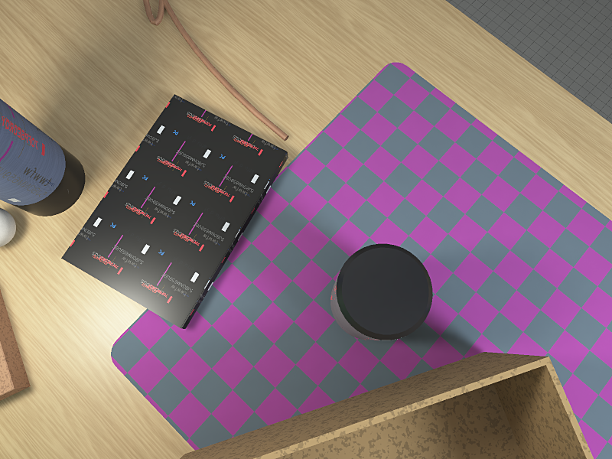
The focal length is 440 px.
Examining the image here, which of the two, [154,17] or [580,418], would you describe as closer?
[580,418]

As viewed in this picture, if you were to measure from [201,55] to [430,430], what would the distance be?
46.2 cm

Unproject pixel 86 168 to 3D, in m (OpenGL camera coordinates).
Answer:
(-0.239, 0.066, -0.479)

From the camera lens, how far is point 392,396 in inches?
13.98

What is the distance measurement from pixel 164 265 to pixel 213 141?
13.9cm

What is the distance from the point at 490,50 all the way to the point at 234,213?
1.146 feet

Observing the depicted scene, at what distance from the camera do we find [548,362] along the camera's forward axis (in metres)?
0.311

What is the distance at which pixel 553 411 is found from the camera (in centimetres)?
32.1

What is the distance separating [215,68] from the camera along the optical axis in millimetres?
501

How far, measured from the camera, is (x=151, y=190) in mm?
456

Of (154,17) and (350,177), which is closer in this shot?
(350,177)

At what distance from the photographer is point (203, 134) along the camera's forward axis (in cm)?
47.0

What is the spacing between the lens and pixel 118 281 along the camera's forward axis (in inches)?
17.05

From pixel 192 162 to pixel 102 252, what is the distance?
0.417 feet

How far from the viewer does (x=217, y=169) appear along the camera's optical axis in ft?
1.511

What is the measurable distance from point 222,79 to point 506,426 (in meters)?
0.459

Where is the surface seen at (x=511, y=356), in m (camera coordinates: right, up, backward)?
(0.167, -0.103, -0.357)

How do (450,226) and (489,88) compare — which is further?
(489,88)

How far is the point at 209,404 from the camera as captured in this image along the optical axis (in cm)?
41.9

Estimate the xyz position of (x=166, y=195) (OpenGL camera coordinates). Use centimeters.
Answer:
(-14.4, 3.5, -45.4)

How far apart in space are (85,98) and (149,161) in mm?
121
